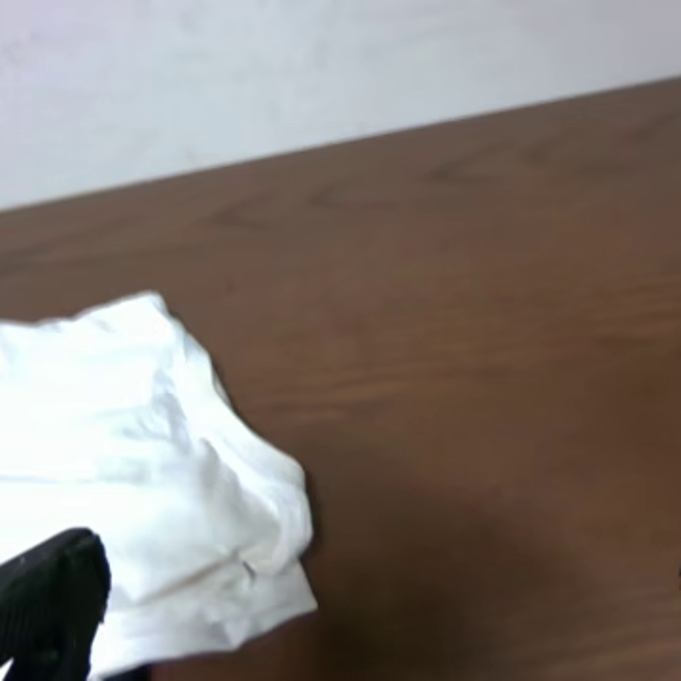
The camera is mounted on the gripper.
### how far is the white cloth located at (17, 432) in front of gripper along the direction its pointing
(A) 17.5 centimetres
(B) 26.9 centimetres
A

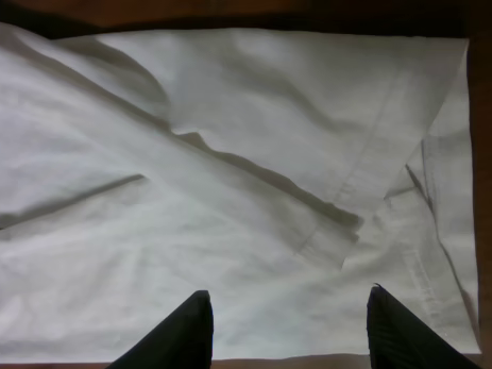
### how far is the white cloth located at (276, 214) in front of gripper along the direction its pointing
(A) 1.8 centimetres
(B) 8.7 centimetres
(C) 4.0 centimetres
B

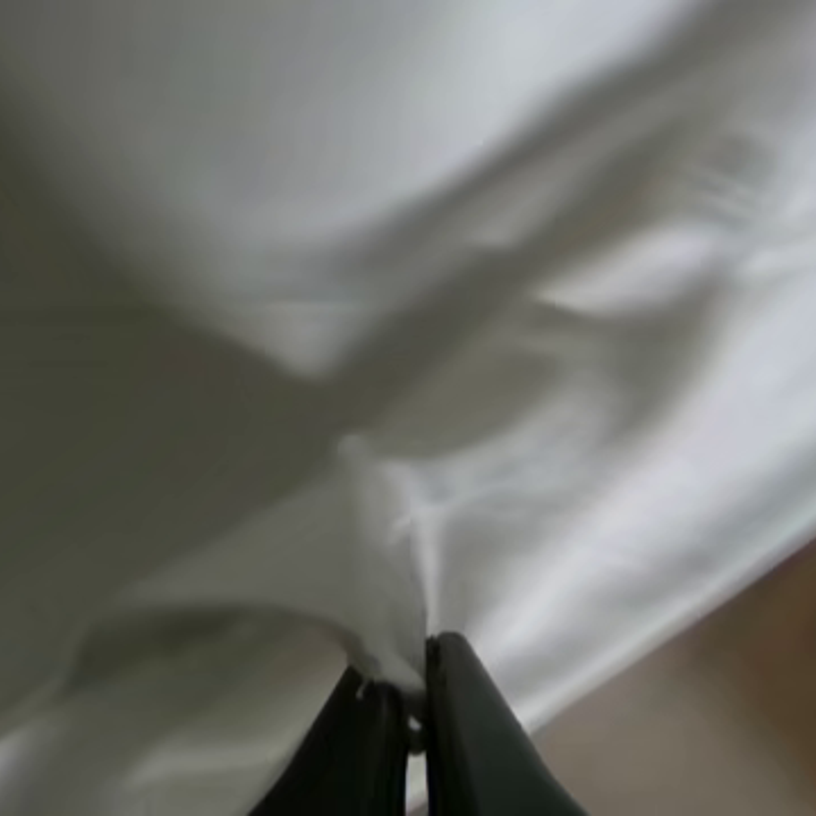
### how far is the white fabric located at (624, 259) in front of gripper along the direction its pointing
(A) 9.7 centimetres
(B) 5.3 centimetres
B

